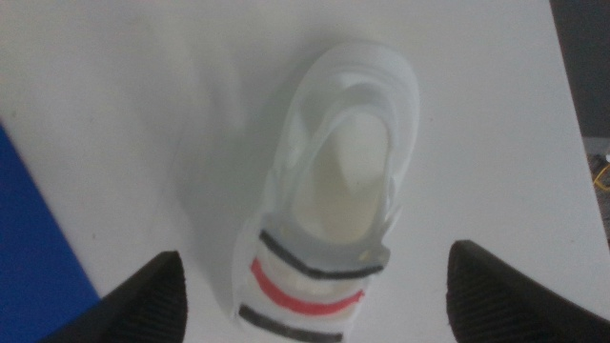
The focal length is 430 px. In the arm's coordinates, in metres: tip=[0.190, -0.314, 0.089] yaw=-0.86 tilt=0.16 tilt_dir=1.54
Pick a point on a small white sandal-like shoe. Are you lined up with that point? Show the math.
Small white sandal-like shoe: pixel (328, 181)
Spot straight below the gripper: (333, 205)
Gap right in the image ≈ -0.001 m
Gap up in the image ≈ 0.011 m
Image right, in the arm's axes = (cos(yaw), sin(yaw)) = (cos(-0.86), sin(-0.86)) = (0.652, -0.758)
Image up, in the arm's axes = (-sin(yaw), cos(yaw)) = (0.758, 0.652)
Move = gap right × image right + gap up × image up = -0.001 × (0.652, -0.758) + 0.011 × (0.758, 0.652) = (0.008, 0.008) m
New position = tip + move = (0.190, -0.314) + (0.008, 0.008) = (0.198, -0.306) m
Length of the move = √(0.008² + 0.008²) = 0.011 m
Lined up (within 0.02 m)? 0.011 < 0.02, so yes
